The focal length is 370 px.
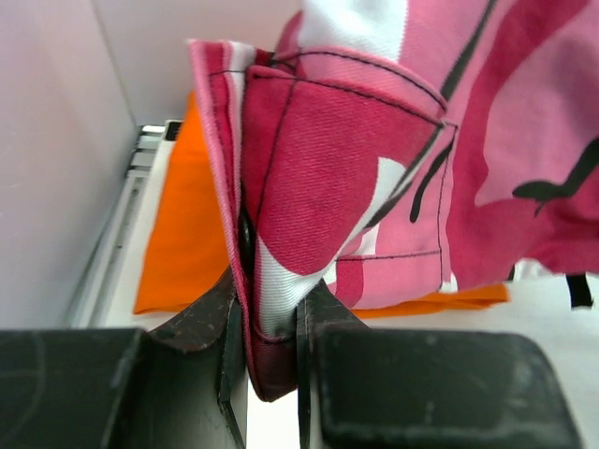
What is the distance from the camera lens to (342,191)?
89 millimetres

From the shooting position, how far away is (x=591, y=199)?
0.218 metres

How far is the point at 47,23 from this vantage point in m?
0.289

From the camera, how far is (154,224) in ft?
1.187

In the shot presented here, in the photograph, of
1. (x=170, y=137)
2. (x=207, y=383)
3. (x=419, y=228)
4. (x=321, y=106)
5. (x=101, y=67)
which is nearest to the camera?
(x=207, y=383)

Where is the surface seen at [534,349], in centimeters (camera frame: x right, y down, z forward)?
(2.3, 1.1, 3.4)

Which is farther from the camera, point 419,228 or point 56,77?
point 56,77

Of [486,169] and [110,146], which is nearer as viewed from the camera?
[486,169]

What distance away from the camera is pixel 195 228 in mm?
365

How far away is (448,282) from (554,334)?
0.248m

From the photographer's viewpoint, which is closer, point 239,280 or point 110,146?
point 239,280

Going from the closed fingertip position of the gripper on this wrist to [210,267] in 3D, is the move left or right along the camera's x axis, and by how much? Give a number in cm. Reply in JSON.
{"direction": "left", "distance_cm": 7.2}

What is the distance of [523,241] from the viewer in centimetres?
22.9

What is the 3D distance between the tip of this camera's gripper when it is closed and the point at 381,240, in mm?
58

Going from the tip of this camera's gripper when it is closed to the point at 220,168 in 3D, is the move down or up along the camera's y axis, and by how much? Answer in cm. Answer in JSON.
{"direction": "up", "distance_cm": 3.1}

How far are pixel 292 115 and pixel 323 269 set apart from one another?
0.130 feet

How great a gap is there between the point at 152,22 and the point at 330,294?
384 mm

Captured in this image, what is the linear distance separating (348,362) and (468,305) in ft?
1.239

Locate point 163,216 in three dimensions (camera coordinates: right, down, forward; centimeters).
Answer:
(-12.9, -1.1, 36.6)

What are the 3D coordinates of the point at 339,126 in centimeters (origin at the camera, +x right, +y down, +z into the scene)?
(1.1, -2.4, 8.6)

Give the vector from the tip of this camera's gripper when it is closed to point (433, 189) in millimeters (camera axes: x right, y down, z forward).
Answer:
(84, -38, 56)

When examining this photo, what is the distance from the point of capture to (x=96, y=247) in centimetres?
41.0

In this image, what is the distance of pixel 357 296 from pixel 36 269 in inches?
11.32

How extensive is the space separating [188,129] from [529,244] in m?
0.344

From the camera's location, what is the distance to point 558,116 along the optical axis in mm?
208

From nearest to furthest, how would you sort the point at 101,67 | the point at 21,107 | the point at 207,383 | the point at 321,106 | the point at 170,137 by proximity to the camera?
the point at 207,383 < the point at 321,106 < the point at 21,107 < the point at 101,67 < the point at 170,137

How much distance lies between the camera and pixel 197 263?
1.136 feet
